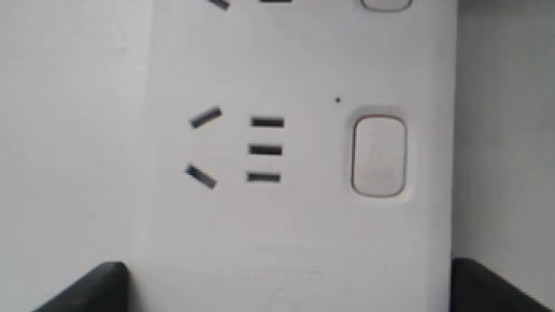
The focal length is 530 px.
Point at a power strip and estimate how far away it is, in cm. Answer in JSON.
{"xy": [290, 267], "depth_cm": 11.1}
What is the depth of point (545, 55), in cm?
14.0
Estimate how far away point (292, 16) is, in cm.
12.0
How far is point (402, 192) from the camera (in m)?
0.11
